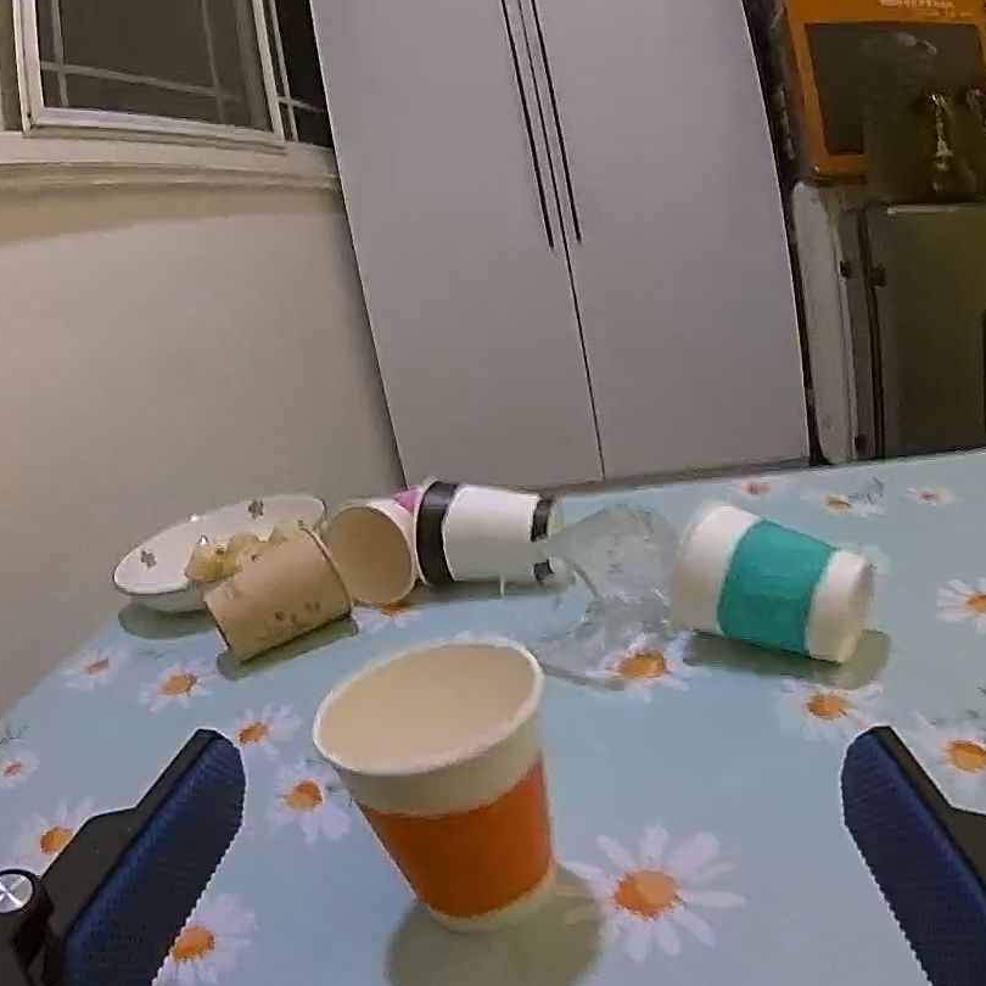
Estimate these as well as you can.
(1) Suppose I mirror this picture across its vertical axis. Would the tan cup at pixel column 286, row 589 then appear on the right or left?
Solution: right
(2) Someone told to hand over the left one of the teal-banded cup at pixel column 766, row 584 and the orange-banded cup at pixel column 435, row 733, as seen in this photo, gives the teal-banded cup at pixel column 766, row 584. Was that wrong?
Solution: yes
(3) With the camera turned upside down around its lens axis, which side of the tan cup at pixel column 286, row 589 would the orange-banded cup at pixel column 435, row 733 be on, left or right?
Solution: left
